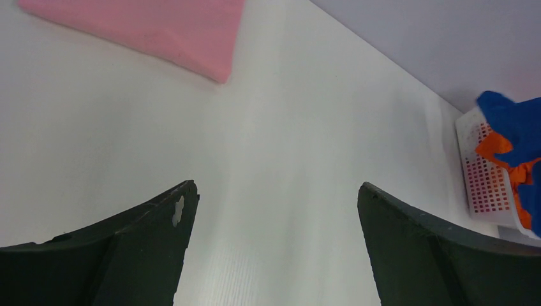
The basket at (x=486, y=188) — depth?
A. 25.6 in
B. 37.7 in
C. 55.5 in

A

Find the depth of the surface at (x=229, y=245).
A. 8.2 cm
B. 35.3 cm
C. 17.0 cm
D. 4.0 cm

B

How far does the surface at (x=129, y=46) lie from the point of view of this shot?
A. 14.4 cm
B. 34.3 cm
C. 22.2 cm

B

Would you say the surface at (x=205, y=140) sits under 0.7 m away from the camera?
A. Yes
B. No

A

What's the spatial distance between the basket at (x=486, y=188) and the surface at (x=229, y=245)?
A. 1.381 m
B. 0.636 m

B

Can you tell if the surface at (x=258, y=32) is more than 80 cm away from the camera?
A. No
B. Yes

A

